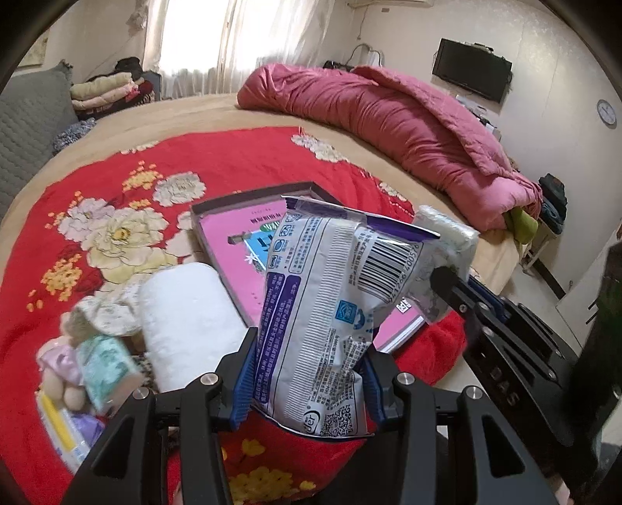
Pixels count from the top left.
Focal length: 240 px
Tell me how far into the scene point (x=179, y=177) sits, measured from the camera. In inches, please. 16.6 inches
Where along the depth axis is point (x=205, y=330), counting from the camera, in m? 0.156 metres
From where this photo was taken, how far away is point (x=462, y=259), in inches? 5.4 inches
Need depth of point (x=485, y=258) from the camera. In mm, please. 438 millimetres
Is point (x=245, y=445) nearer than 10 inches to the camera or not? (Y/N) Y
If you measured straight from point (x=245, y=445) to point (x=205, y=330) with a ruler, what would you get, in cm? 11.1 centimetres
